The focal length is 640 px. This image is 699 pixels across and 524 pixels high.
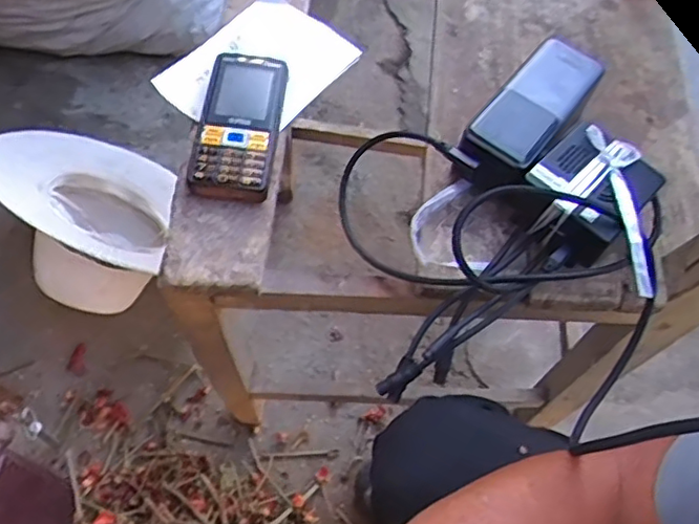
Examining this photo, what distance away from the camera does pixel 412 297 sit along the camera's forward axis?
0.46 metres

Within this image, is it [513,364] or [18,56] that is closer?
[513,364]

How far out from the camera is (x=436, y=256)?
0.45 m

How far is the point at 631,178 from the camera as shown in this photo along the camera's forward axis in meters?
0.43

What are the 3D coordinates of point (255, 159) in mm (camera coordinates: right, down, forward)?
(-66, -72, 454)

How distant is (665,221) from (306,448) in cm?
51.8

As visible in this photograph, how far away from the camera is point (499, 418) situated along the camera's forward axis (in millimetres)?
415

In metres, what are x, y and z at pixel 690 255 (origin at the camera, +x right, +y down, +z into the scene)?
(0.229, -0.005, 0.432)

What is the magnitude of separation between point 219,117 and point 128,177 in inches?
19.34

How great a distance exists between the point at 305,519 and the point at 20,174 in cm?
52.7

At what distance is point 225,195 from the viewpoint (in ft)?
1.48

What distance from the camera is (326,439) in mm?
818

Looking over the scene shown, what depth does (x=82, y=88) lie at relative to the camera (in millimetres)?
1034

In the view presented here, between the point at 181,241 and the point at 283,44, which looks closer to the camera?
the point at 181,241

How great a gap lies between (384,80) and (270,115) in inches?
24.31

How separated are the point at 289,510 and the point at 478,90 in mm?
524

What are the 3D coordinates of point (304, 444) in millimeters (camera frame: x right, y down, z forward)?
(-57, 232, 814)

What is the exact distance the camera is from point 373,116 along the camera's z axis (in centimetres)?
103.5

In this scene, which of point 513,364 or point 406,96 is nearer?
point 513,364

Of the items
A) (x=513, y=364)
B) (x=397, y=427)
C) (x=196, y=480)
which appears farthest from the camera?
(x=513, y=364)

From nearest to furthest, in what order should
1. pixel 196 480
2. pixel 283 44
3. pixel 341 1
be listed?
1. pixel 283 44
2. pixel 196 480
3. pixel 341 1

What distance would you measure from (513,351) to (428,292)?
47.0 centimetres

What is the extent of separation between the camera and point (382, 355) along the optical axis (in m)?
0.88
